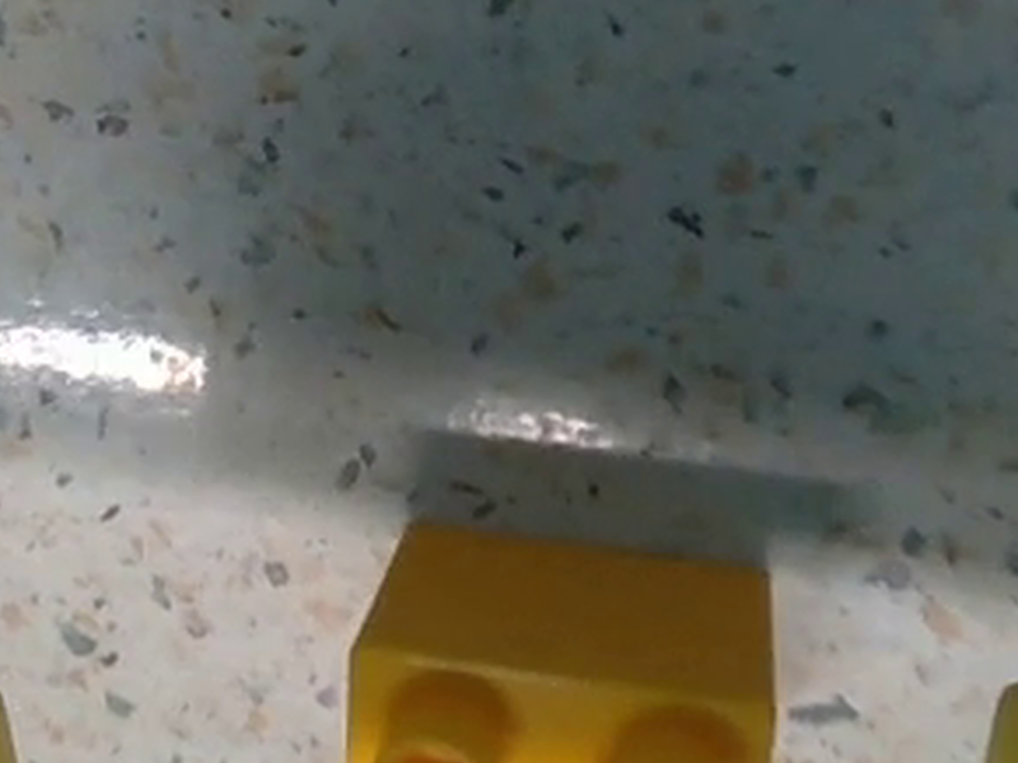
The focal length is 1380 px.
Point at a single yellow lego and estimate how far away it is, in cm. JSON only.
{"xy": [568, 698], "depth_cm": 9.9}
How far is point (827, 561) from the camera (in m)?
0.113
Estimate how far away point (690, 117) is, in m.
0.104
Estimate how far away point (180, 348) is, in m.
0.118
